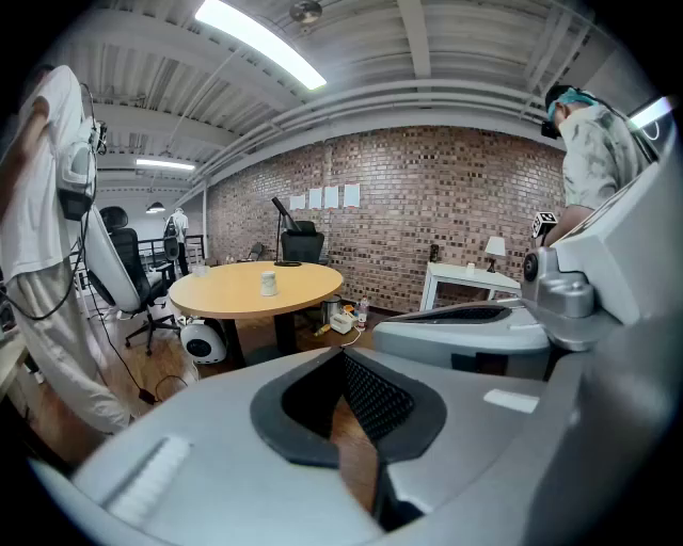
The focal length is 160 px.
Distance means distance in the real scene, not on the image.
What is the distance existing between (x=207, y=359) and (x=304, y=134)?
3122 millimetres

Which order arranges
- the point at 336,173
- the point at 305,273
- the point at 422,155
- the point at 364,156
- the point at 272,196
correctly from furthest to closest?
the point at 272,196
the point at 336,173
the point at 364,156
the point at 422,155
the point at 305,273

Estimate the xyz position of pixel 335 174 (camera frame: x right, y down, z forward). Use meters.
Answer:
(-0.081, -1.332, 2.007)

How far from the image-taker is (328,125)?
74.58 inches

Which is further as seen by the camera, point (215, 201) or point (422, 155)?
point (215, 201)

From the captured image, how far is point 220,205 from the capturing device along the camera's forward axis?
131.67 inches

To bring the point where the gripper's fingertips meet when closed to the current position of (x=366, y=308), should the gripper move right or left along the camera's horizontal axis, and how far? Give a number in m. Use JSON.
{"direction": "right", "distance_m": 0.270}

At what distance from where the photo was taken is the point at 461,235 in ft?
5.023

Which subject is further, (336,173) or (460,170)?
(336,173)

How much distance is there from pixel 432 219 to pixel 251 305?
1.889m

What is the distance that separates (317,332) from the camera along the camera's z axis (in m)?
1.582

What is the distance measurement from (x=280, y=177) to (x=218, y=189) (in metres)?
2.382

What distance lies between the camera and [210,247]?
387.4 cm

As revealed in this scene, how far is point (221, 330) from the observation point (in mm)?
1088

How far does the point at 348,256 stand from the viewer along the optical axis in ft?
7.021

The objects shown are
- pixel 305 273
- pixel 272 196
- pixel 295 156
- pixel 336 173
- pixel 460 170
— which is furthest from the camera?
pixel 272 196

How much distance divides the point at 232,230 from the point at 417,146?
3888mm

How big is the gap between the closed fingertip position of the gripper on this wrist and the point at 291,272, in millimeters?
970

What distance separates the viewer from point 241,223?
305.2 cm

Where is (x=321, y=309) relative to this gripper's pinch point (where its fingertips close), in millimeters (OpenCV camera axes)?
(-237, 392, 1715)

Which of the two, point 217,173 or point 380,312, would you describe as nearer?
point 380,312

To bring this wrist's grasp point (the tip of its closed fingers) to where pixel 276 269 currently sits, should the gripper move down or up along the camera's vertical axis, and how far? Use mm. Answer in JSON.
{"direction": "up", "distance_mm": 69}

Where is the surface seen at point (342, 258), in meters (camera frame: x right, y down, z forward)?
(0.007, -0.176, 2.190)

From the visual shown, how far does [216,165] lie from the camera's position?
268.8cm

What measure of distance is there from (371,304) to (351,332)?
1.902 ft

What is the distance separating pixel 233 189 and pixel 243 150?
101.1 centimetres

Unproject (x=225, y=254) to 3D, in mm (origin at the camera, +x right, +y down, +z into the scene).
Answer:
(-2919, -432, 3542)
